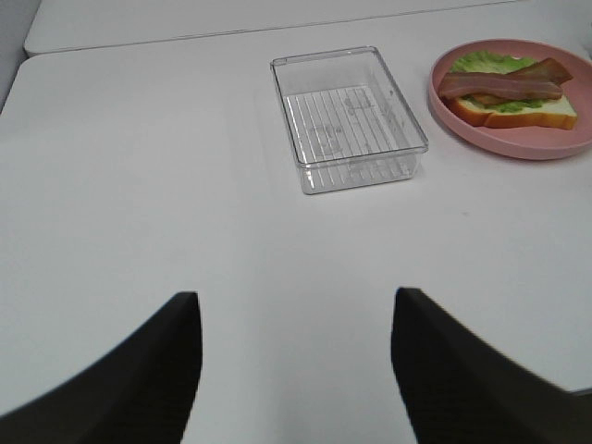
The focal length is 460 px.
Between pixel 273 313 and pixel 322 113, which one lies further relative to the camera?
pixel 322 113

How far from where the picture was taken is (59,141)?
1.764 feet

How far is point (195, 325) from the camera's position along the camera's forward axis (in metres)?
0.113

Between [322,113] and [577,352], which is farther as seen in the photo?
[322,113]

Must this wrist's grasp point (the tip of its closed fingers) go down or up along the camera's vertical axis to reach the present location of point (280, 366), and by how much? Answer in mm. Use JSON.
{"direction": "down", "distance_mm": 98}

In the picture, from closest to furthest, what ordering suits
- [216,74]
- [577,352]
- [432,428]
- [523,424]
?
[523,424], [432,428], [577,352], [216,74]

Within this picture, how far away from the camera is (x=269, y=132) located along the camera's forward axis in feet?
1.778

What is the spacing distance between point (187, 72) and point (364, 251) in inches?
14.40

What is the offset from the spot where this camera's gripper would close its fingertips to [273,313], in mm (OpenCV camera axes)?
(-18, 63, 268)

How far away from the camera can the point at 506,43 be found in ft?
1.969

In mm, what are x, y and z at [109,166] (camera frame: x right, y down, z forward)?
(-205, -40, 510)

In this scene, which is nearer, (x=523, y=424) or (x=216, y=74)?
(x=523, y=424)

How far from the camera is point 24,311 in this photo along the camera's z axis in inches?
15.58

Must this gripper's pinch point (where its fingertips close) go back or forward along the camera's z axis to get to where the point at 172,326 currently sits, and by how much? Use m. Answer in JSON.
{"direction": "back", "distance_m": 0.025}

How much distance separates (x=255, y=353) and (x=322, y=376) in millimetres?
56

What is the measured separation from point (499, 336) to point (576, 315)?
0.233 feet

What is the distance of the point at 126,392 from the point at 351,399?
0.301m

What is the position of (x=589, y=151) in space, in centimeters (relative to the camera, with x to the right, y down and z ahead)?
(32.6, -5.6, 50.8)

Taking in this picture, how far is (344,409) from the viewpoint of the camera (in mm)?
337

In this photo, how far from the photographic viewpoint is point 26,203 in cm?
47.7

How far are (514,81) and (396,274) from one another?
293mm

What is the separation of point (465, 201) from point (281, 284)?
20.9 centimetres

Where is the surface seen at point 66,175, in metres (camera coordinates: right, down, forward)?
(-0.249, -0.029, 0.503)

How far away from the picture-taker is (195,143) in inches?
20.95

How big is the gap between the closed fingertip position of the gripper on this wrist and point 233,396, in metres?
0.256

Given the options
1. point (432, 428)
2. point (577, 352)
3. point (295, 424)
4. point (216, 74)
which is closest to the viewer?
point (432, 428)

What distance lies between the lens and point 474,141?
0.507m
